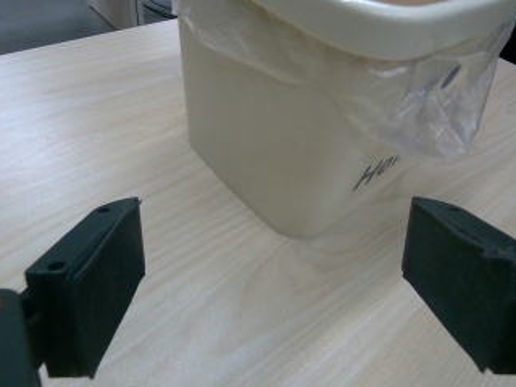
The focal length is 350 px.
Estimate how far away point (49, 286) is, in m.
0.062
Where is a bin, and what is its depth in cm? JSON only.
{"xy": [337, 86], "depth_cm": 14.2}
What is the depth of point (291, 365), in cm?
18.2
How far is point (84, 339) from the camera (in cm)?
6.7
